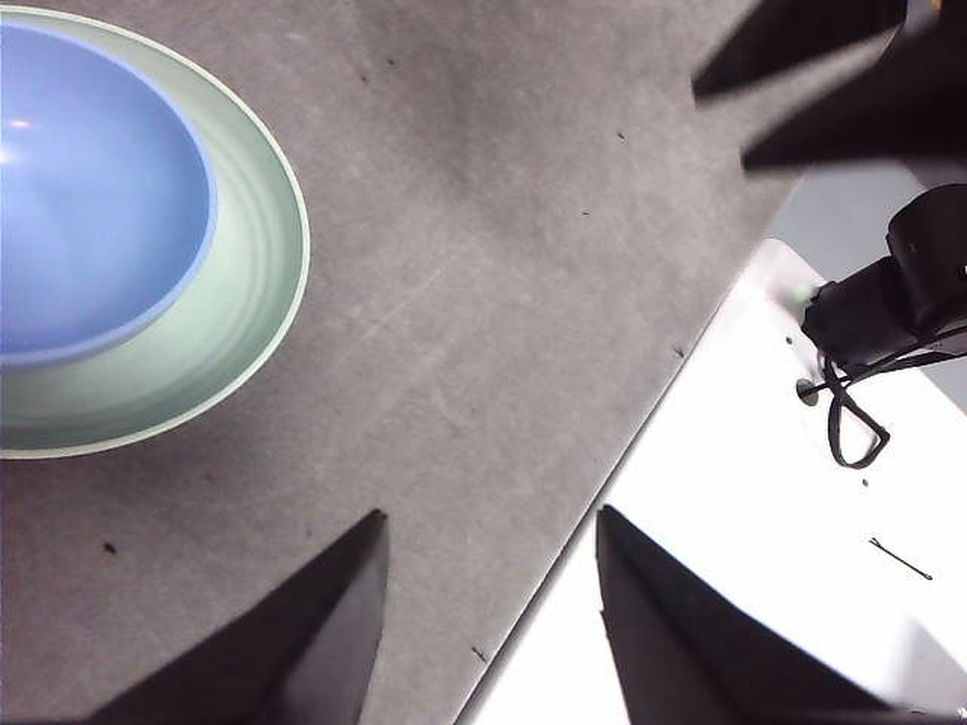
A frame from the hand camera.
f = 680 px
[INFO] TCP to the plate @ (250, 302) along tool axis (mm): 193
[INFO] the plate @ (250, 302) L/R: left
[INFO] the bowl @ (91, 198) offset from fingertips (mm; positive means right and up and forward): [-172, 34, 194]
